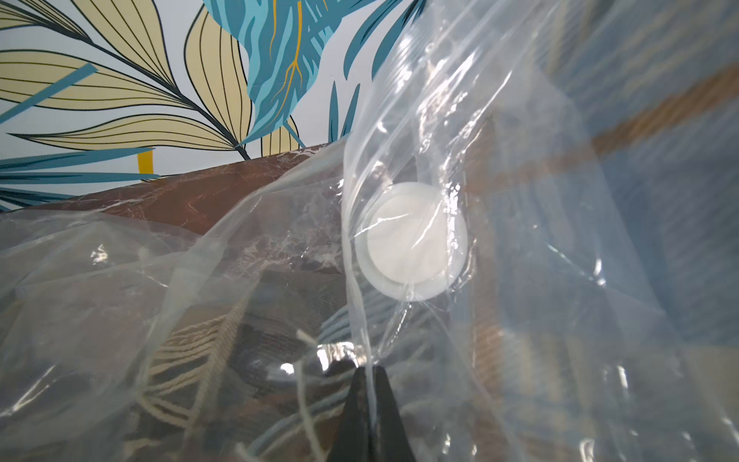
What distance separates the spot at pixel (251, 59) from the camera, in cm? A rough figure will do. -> 41
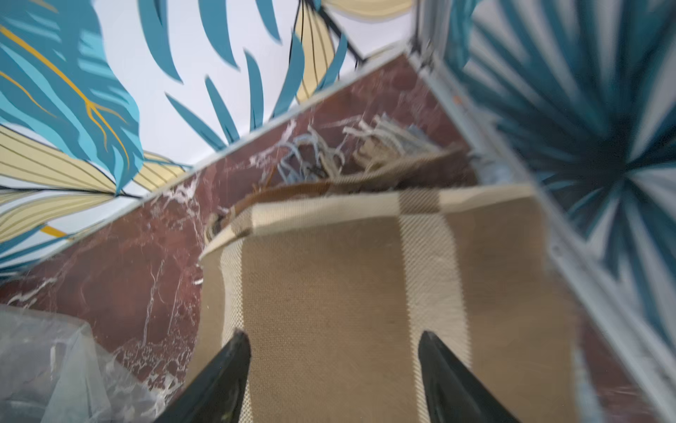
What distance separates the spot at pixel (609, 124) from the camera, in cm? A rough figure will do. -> 18
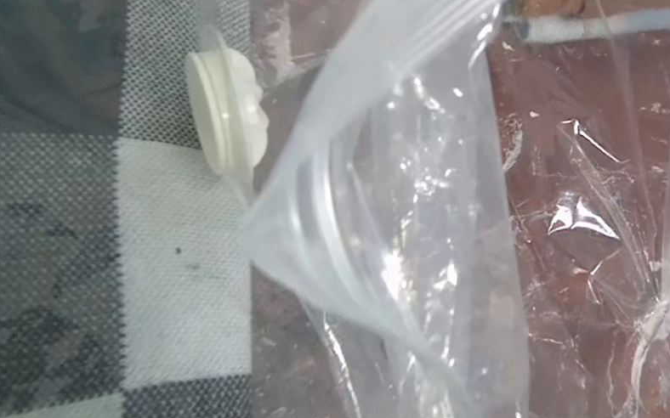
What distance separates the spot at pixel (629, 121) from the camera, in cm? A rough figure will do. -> 31
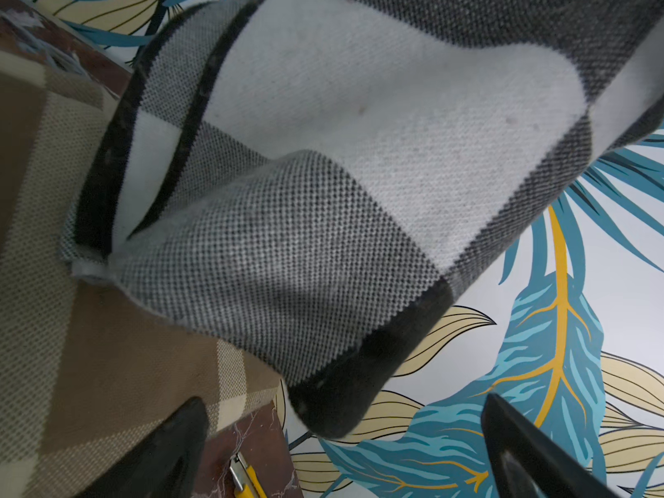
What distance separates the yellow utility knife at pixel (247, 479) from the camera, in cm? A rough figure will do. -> 31
